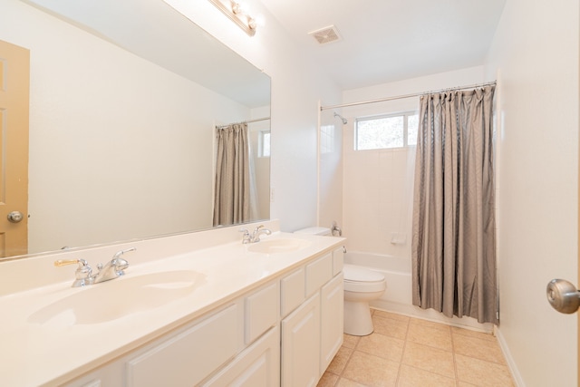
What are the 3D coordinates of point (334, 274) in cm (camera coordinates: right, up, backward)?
(28, -50, -157)

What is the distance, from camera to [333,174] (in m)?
2.96

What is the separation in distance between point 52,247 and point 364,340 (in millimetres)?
2031

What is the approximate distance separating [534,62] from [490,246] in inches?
55.1

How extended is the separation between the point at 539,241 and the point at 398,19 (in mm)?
1753

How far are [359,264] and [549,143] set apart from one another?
2.16m

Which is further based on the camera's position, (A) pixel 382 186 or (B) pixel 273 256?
(A) pixel 382 186

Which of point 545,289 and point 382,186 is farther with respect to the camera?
point 382,186

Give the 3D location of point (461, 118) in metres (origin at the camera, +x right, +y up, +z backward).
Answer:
(1.51, 0.66, -2.22)

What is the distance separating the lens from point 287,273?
1.07 metres

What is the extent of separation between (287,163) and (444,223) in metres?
1.47

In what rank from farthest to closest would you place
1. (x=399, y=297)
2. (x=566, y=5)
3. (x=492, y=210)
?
(x=399, y=297), (x=492, y=210), (x=566, y=5)

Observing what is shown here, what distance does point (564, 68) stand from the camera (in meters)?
0.97

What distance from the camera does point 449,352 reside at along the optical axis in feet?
5.99

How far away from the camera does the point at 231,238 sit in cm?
151

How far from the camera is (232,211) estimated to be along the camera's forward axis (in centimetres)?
156

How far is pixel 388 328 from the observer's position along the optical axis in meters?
2.16

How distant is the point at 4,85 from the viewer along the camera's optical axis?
2.42 ft

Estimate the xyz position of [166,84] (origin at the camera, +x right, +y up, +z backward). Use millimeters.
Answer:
(-584, 513, -1188)

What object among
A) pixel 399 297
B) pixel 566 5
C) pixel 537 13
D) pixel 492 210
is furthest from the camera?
pixel 399 297

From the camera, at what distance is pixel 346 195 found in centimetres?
319

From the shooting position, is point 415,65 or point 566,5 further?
point 415,65

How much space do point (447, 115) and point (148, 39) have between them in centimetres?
232
